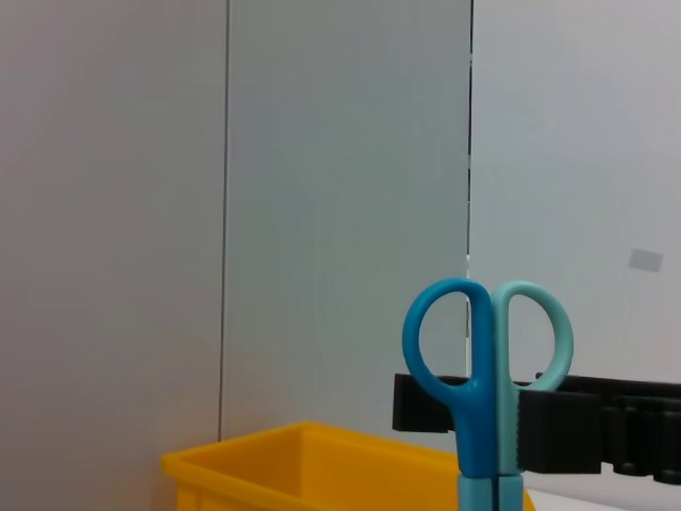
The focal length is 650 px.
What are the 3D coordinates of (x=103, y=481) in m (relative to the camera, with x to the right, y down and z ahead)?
(-0.142, 0.139, 0.405)

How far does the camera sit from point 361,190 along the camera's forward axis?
62.0cm

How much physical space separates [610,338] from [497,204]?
194mm

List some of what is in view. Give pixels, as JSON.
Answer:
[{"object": "scissors", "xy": [488, 363]}]

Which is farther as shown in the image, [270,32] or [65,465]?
[270,32]

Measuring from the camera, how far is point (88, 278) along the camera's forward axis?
398 mm

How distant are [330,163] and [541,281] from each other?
307mm

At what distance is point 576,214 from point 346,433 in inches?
15.23

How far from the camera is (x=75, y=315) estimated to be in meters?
0.391

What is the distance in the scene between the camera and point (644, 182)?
0.683 metres

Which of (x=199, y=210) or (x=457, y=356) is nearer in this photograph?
(x=199, y=210)

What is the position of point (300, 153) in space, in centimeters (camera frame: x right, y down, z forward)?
(-2.8, -8.9, 55.3)

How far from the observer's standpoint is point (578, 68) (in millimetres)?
722

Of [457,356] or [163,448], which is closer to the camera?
[163,448]

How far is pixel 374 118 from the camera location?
0.636 meters

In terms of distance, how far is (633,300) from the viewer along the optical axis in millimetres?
685

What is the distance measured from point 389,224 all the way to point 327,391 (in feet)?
0.607

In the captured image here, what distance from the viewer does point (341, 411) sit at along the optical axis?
1.949 ft
